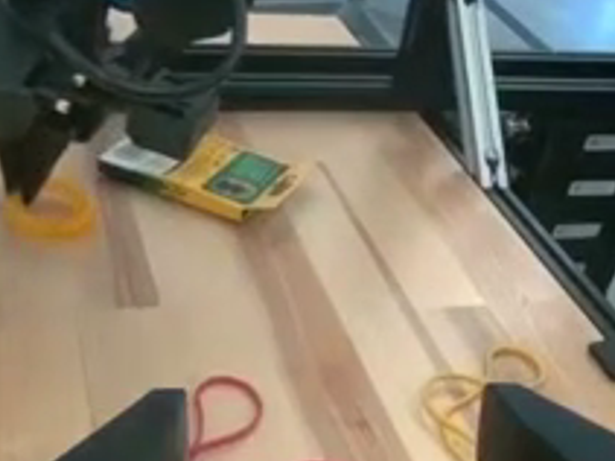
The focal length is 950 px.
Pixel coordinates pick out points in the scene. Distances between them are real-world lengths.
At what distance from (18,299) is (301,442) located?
161mm

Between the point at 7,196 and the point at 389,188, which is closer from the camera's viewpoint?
the point at 7,196

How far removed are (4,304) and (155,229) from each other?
10.7 centimetres

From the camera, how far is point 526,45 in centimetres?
309.1

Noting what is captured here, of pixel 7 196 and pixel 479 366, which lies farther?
pixel 7 196

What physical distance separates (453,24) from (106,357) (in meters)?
0.359

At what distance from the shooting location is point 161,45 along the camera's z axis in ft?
1.285

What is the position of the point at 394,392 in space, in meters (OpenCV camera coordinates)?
(0.041, 0.077, 0.449)

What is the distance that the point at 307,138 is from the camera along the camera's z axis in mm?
654

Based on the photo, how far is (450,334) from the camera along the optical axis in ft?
1.622

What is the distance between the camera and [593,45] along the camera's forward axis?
3132 millimetres

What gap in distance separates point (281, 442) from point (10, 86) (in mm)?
194

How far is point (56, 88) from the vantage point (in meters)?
0.424

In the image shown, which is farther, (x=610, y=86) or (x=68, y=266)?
(x=610, y=86)

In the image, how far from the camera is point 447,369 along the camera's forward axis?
1.537 feet

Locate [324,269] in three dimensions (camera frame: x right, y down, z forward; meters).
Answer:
(0.009, 0.022, 0.526)

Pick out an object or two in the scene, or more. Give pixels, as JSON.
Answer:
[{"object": "flat yellow-and-green pack", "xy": [208, 176]}]

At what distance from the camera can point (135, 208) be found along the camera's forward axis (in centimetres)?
54.9
